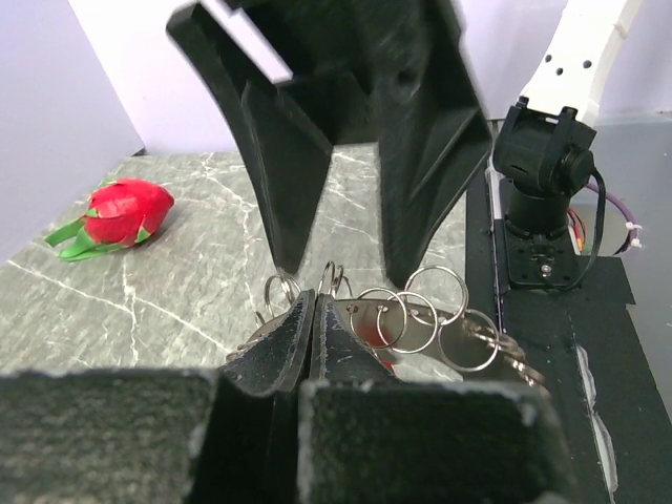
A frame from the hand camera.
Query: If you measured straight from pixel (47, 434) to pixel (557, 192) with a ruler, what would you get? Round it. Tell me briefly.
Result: approx 0.46 meters
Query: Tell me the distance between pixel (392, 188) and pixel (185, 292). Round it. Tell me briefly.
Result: About 0.44 meters, straight-line.
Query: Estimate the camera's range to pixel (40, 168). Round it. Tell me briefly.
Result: It's about 0.70 meters away.
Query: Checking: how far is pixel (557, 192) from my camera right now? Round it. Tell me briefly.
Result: Estimated at 0.41 meters.
